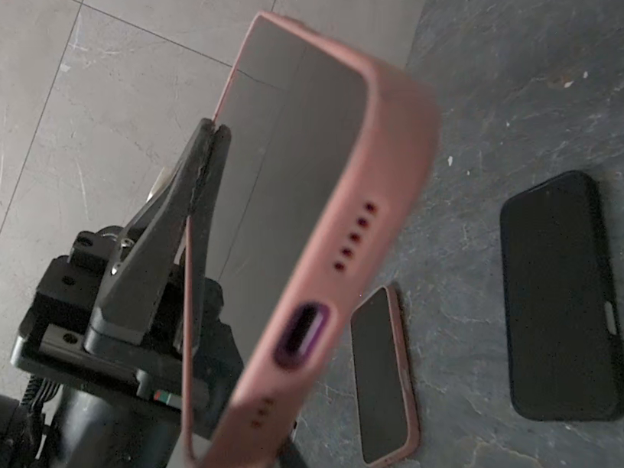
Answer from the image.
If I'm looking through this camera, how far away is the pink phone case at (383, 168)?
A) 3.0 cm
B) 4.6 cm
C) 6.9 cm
C) 6.9 cm
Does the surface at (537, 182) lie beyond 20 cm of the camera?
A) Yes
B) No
A) Yes
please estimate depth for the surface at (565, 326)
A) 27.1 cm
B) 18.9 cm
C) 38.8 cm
C) 38.8 cm
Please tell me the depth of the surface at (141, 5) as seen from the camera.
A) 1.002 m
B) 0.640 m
B) 0.640 m
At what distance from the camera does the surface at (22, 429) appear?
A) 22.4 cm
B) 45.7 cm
A) 22.4 cm
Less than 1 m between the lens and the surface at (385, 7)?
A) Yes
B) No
A) Yes
